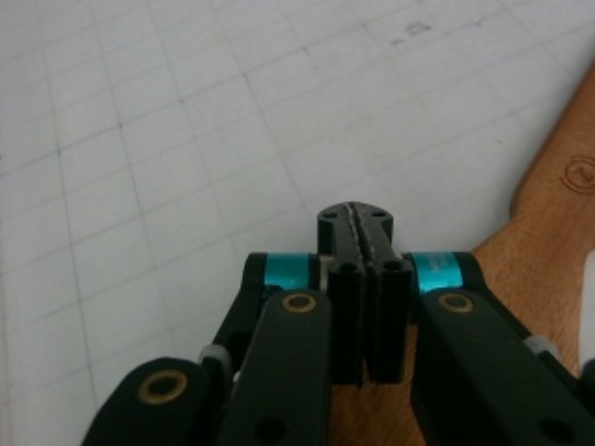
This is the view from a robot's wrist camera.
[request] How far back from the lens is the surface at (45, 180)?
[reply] about 143 mm
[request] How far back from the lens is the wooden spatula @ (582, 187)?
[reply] about 106 mm
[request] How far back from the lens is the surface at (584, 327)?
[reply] about 96 mm
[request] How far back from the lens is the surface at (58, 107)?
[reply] about 157 mm
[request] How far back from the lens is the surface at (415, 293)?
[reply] about 77 mm
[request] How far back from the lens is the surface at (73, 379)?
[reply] about 113 mm
